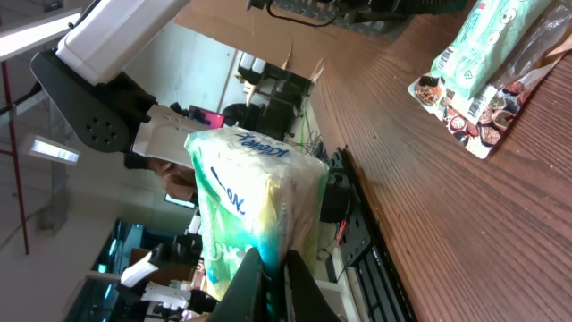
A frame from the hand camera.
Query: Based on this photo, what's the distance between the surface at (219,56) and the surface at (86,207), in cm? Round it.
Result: 298 centimeters.
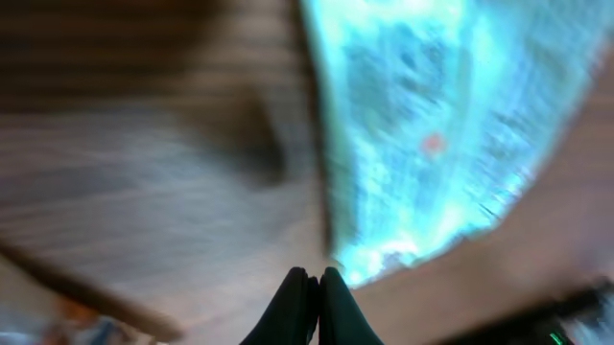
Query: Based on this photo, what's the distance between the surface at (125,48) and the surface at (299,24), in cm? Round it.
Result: 4 centimeters.
